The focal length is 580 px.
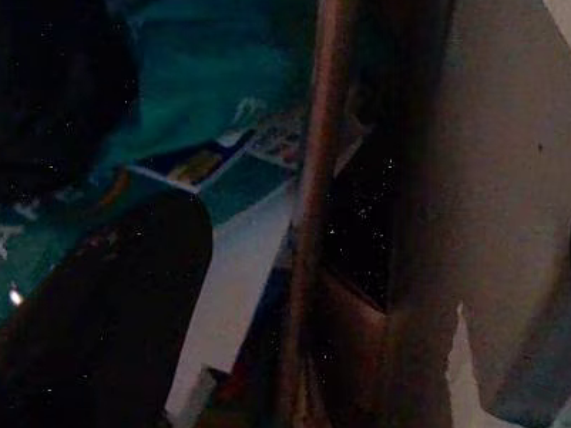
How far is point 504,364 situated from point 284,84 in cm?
31.1

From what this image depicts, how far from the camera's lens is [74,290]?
2.75 inches

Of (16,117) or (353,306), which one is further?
(353,306)

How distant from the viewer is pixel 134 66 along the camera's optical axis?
43.4 centimetres

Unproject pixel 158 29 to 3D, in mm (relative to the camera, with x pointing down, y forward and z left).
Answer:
(-141, 449, 95)

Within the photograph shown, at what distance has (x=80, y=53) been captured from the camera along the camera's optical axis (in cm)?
39.0

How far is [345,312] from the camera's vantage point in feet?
2.038

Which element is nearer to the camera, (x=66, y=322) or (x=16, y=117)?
(x=66, y=322)

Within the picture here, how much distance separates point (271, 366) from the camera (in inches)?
24.09

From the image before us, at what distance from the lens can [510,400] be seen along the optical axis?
15.9 centimetres

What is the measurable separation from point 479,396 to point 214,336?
231mm

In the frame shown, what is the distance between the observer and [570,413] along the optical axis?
0.521 ft

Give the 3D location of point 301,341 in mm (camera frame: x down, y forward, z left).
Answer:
(118, 553, -16)

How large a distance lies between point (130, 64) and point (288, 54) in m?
0.114

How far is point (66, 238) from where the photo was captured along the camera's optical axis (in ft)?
1.310

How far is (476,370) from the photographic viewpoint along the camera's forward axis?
18.4 centimetres

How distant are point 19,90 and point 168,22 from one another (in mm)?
136

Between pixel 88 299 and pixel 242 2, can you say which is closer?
pixel 88 299

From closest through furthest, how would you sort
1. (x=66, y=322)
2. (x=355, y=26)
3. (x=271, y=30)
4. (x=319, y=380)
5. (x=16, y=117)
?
(x=66, y=322), (x=355, y=26), (x=16, y=117), (x=271, y=30), (x=319, y=380)

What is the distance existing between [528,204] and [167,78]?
1.077ft

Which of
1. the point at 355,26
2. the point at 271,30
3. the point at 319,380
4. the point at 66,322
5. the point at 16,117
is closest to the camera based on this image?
the point at 66,322

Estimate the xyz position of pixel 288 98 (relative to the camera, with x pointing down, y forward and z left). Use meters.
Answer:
(-0.086, 0.433, -0.003)

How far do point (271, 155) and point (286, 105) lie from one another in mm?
39
